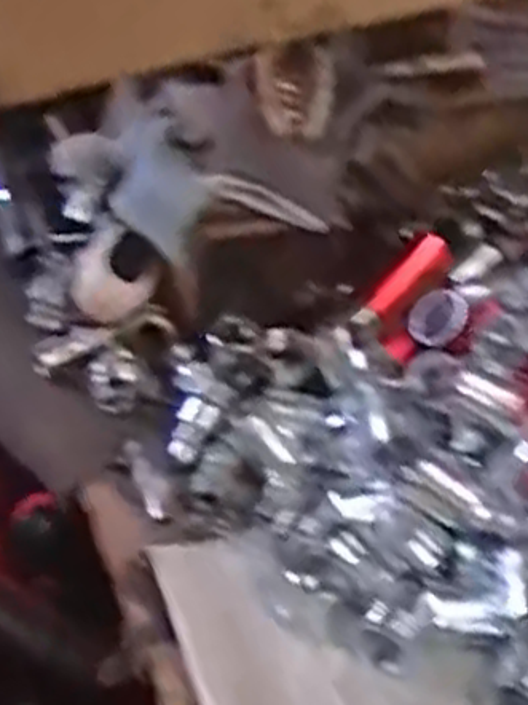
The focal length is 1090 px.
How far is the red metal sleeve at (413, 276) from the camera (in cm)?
65.0
